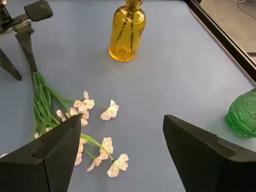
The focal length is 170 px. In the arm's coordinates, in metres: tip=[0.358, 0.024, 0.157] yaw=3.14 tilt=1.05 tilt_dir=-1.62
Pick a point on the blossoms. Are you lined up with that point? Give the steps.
Blossoms: pixel (110, 111)
Spot straight below the gripper: (108, 183)
Gap right in the picture ≈ 0.003 m
Gap up in the picture ≈ 0.109 m
Picture right, in the arm's axes = (cos(yaw), sin(yaw)) = (cos(3.14), sin(3.14)) = (-1.000, 0.002)
Picture up, in the arm's axes = (-sin(yaw), cos(yaw)) = (-0.002, -1.000)
Move = gap right × picture right + gap up × picture up = 0.003 × (-1.000, 0.002) + 0.109 × (-0.002, -1.000) = (-0.003, -0.109) m
Target = tip + move = (0.358, 0.024) + (-0.003, -0.109) = (0.355, -0.085) m
Distance to move = √((-0.003)² + (-0.109)²) = 0.109 m
Lined up (within 0.02 m)? 0.109 ≥ 0.02, so no
